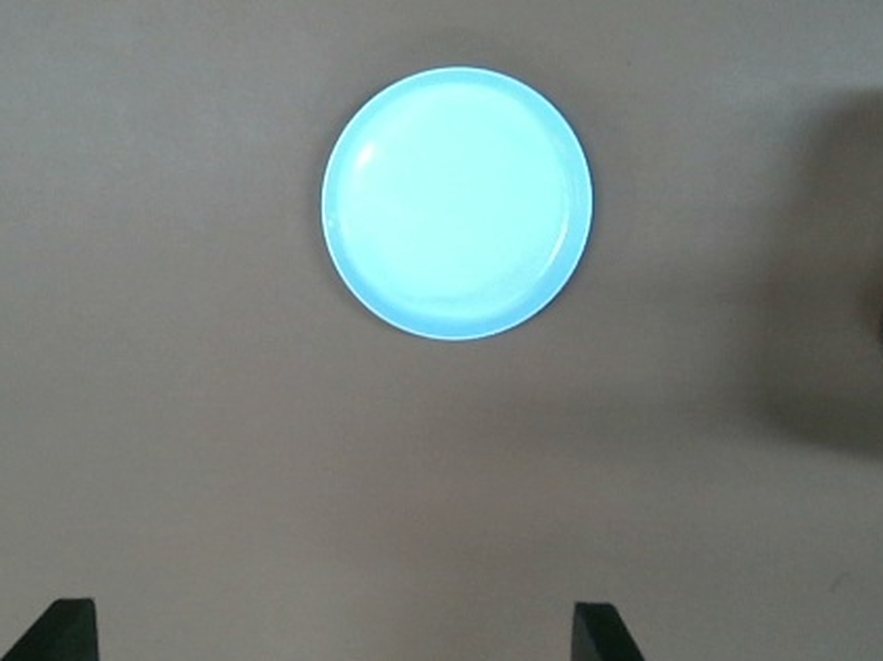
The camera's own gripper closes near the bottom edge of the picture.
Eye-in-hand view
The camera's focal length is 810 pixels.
camera view, up or down, to get the fingers pointed at the light blue plate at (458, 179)
Answer: Up
If the end effector travels 90cm straight along where it's pointed, does it stop short of the light blue plate?
Answer: No
How much lateral travel brings the tool tip in line with the light blue plate?
Answer: Right: 6cm
